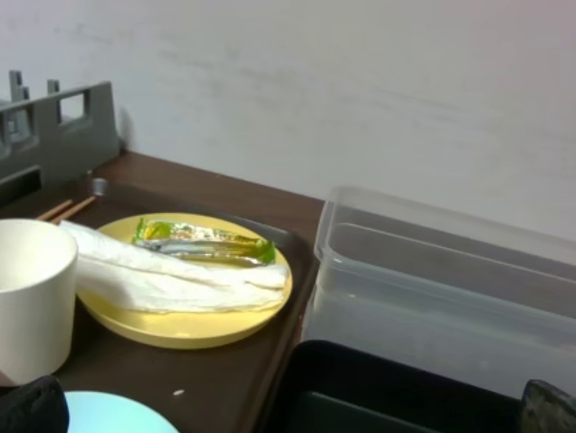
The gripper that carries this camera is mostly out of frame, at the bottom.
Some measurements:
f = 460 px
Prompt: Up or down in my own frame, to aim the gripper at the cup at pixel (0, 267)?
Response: down

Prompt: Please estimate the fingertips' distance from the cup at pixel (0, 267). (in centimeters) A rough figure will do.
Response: approximately 26 centimeters

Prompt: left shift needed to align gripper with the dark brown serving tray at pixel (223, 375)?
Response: yes

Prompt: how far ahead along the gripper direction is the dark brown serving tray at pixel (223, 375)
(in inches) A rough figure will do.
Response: approximately 7 inches

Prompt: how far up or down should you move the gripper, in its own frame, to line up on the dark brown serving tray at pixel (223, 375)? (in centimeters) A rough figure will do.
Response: down: 14 centimeters

